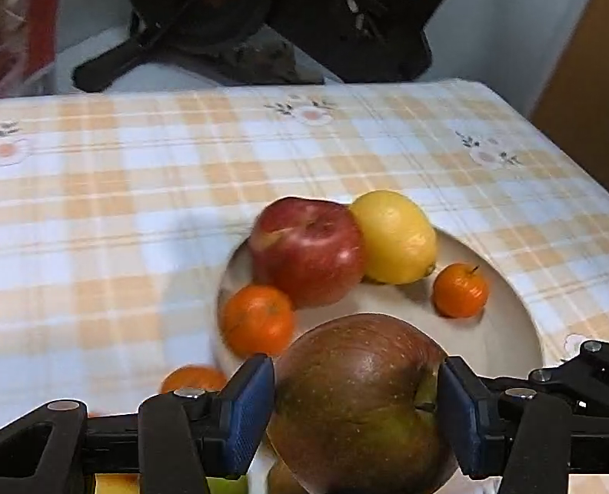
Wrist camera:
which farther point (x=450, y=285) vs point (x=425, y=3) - point (x=425, y=3)
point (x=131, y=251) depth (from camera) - 34.8cm
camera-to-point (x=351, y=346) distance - 15.4cm
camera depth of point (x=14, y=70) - 88.8cm
